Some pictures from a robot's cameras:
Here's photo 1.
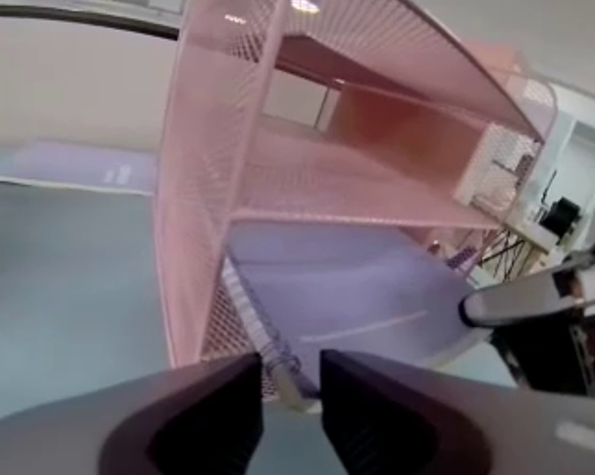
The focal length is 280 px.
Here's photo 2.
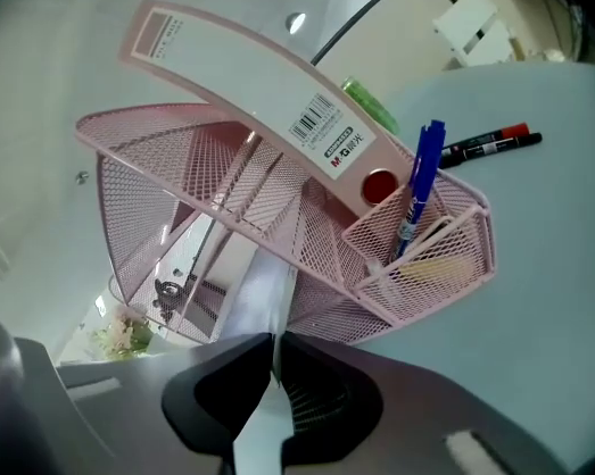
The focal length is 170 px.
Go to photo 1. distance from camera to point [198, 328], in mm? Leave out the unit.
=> 133
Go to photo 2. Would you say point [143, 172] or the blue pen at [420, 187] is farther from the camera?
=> blue pen at [420, 187]
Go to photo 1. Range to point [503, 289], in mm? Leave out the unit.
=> 170
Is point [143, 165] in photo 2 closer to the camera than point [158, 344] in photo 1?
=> yes
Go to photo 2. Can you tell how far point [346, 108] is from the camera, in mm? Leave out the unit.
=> 99
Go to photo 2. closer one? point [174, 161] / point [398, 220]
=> point [174, 161]
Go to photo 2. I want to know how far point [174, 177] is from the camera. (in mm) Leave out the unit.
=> 69
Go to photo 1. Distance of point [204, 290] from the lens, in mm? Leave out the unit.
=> 123
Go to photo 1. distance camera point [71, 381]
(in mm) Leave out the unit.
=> 145
